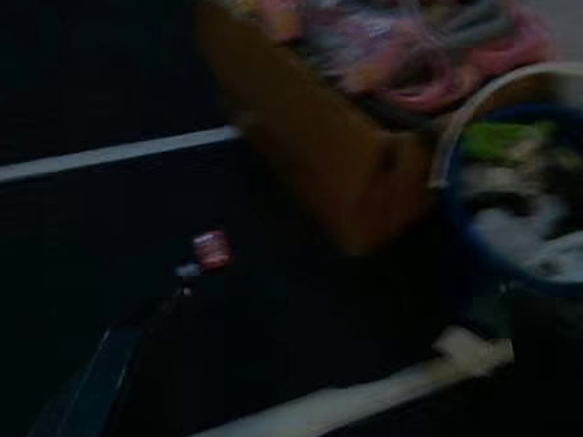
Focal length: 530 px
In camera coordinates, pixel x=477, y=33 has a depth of 27.3 in.
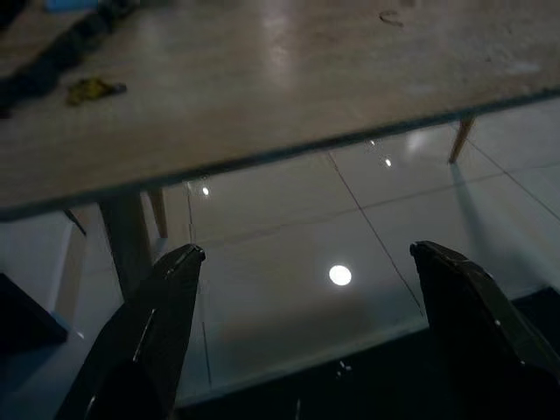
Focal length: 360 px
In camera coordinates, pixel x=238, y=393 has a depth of 31.1 in.
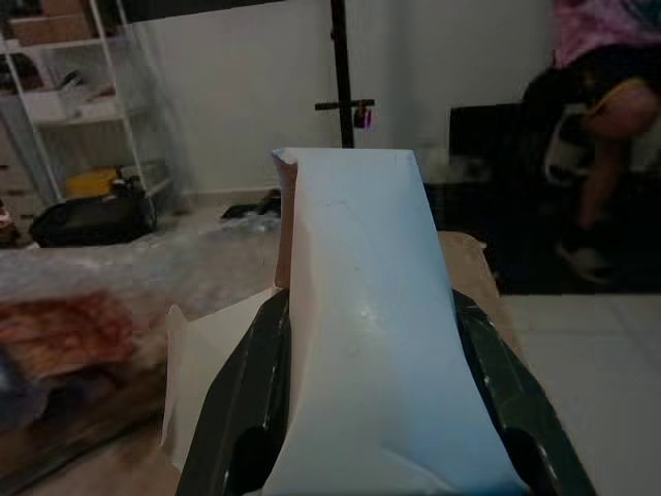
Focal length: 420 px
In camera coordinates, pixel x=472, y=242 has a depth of 16.0 in.
